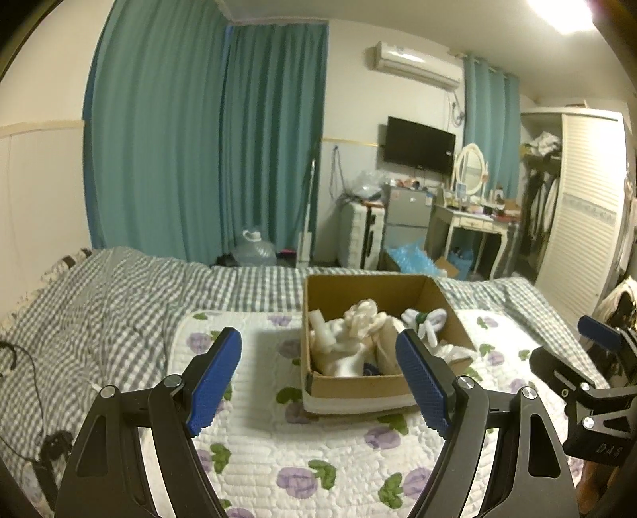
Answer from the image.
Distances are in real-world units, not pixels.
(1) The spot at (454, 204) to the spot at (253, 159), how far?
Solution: about 190 cm
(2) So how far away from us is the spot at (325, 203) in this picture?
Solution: about 222 cm
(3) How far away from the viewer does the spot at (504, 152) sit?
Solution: about 190 cm
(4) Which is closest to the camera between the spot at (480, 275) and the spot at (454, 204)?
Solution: the spot at (454, 204)
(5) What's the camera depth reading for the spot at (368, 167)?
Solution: about 208 cm
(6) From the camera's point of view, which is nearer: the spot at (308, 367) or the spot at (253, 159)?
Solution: the spot at (308, 367)
